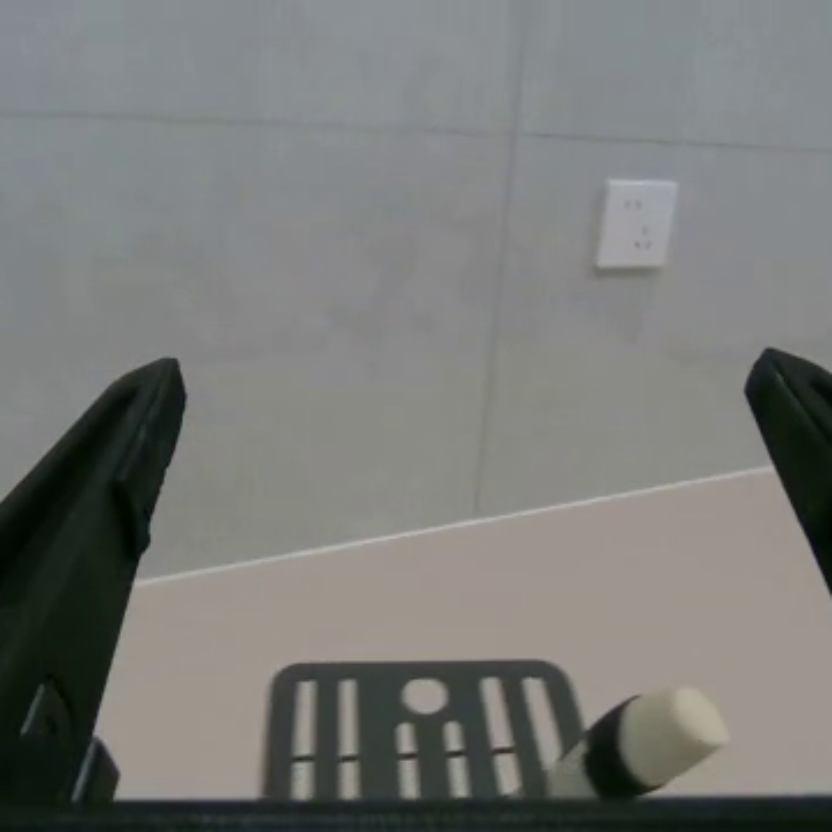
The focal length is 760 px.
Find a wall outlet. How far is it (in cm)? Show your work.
Pixel: (636, 225)
Endpoints: (631, 268), (642, 181)
Size in the image = sqrt((642 - 631)**2 + (268 - 181)**2) = 88 px
True size ~ 8.6 cm
Distance = focal length * true size / size in the image = 760 * 8.6 / 88 = 74.3 cm
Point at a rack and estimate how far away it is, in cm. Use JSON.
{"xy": [375, 729], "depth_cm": 27.6}
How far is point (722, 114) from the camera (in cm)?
73.2
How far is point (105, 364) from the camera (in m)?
0.592
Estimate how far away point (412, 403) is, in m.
0.729
